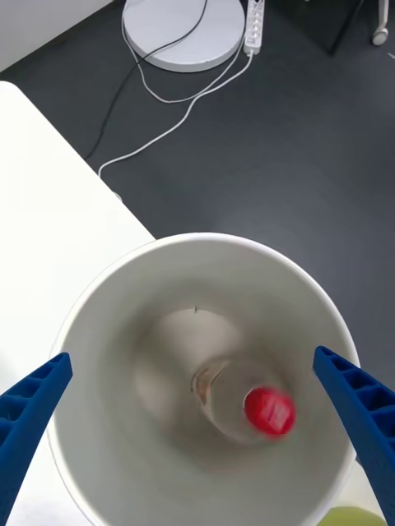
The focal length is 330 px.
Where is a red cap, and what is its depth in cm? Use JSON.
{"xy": [275, 413], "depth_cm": 21.0}
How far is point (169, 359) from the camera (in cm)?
42.6
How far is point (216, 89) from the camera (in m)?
1.443
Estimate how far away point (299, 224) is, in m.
1.274
